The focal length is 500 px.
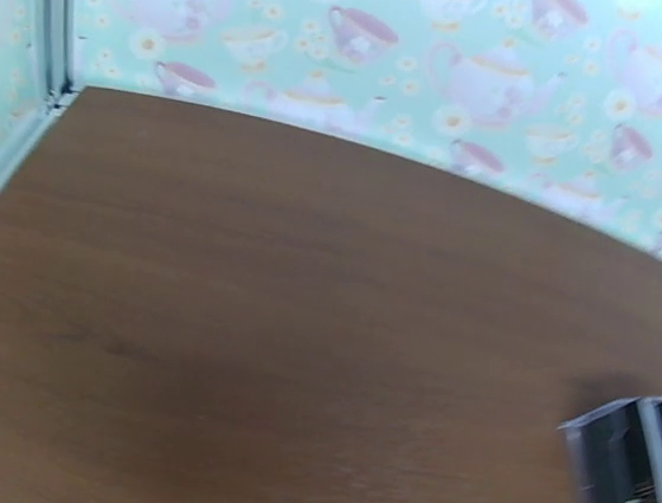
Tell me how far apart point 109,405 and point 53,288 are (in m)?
0.091

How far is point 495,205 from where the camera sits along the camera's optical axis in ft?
1.513

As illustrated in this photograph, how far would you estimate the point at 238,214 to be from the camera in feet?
1.200

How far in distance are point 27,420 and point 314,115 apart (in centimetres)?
36.5

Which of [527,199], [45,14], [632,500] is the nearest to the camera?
[632,500]

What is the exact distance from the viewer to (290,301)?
1.078ft

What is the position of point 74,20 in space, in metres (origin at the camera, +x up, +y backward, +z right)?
(0.232, -0.396, -0.248)

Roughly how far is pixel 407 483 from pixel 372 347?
0.306 feet

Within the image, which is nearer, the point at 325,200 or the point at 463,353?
the point at 463,353

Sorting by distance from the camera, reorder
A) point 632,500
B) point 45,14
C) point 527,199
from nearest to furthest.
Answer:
point 632,500 → point 45,14 → point 527,199

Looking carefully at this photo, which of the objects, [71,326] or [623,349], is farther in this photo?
[623,349]

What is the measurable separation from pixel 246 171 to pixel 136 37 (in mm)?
182

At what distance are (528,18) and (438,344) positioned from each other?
0.295m

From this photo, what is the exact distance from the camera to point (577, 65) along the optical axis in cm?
40.3

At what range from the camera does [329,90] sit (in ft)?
1.486

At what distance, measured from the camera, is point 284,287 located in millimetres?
335

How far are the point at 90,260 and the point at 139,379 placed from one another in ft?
0.308

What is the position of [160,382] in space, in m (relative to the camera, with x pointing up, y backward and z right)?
(-0.073, -0.266, -0.098)

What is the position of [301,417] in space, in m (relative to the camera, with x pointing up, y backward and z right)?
(-0.095, -0.277, -0.017)

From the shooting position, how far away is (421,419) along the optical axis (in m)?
0.297

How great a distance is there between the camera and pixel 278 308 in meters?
0.323

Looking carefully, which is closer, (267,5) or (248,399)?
(248,399)

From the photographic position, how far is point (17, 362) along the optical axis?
0.803 feet
